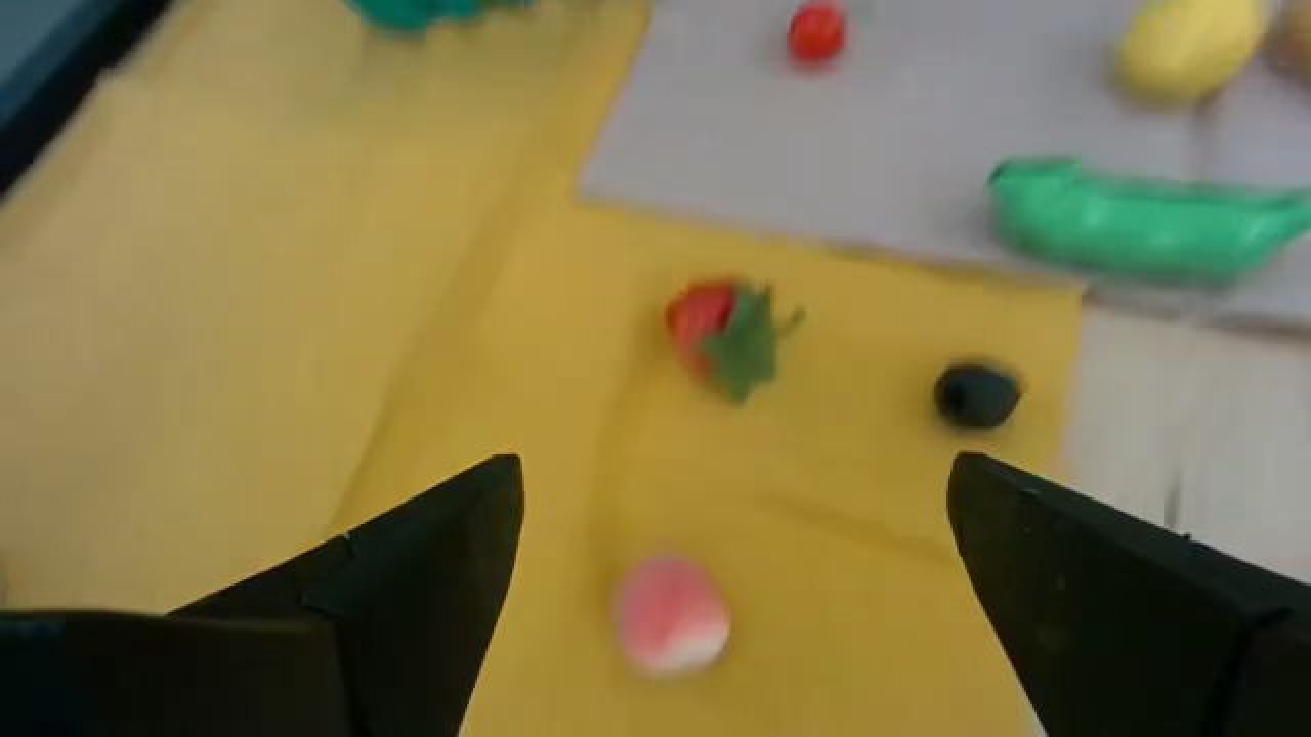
- Verify: width of the small pink round toy fruit > 4.8 centimeters?
= nope
- Could you estimate how far the small pink round toy fruit is from the camera, in cm? Round it. Leave out the unit.
= 17
